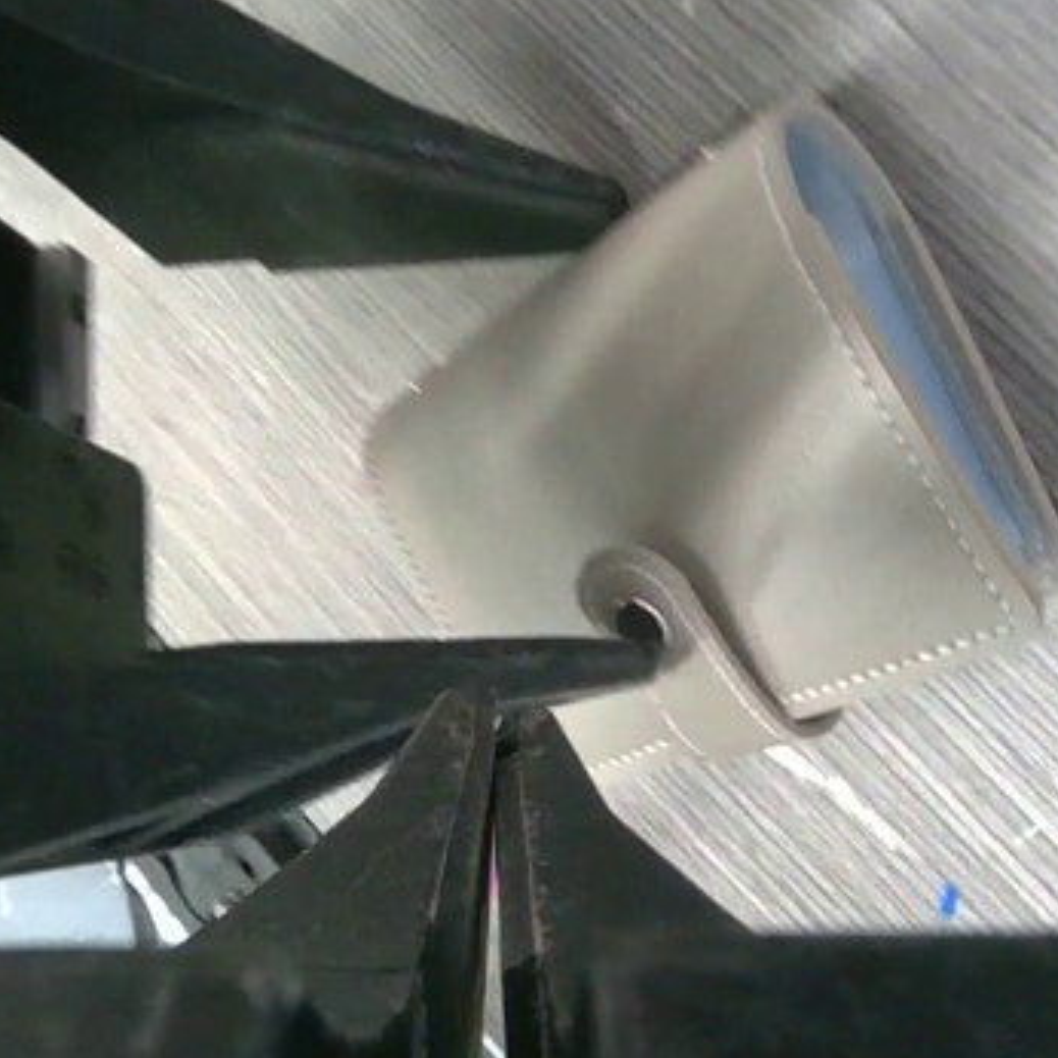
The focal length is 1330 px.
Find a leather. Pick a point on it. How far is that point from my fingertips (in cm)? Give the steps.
Where the fingertips would meet: pixel (489, 731), depth ~ 14.9 cm
Leather: pixel (707, 438), depth ~ 17.9 cm
Ahead = object depth - fingertip depth = 17.9 - 14.9 = 3.0 cm
Right of the fingertips ~ 2.9 cm
Down from the fingertips ~ -3.6 cm
Straight-line distance = sqrt(ahead**2 + right**2 + down**2) = sqrt(3.0**2 + 2.9**2 + (-3.6)**2) = 5.5 cm
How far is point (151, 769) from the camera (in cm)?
14.2
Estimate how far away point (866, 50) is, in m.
0.168
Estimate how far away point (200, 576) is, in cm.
33.7
